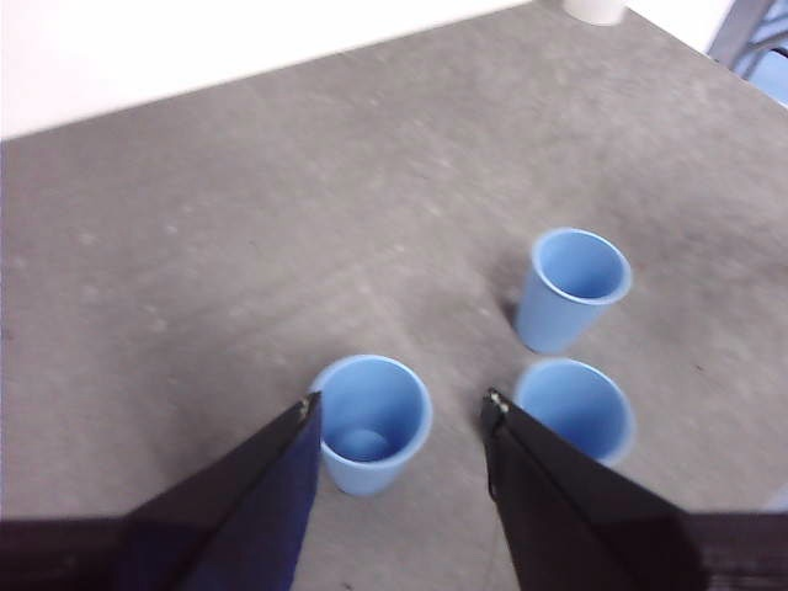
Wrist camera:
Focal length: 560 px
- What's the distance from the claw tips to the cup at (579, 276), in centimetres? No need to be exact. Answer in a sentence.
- From the end effector fingertips to the cup at (579, 276) it is 43 centimetres.
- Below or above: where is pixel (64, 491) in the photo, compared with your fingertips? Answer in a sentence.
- Pixel (64, 491) appears below the fingertips in the photo.
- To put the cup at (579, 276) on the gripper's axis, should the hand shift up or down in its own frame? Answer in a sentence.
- In the tool frame, pointing straight at the cup at (579, 276) requires the gripper to move down.
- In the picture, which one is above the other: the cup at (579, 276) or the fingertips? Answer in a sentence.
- In the picture, the cup at (579, 276) is above the fingertips.
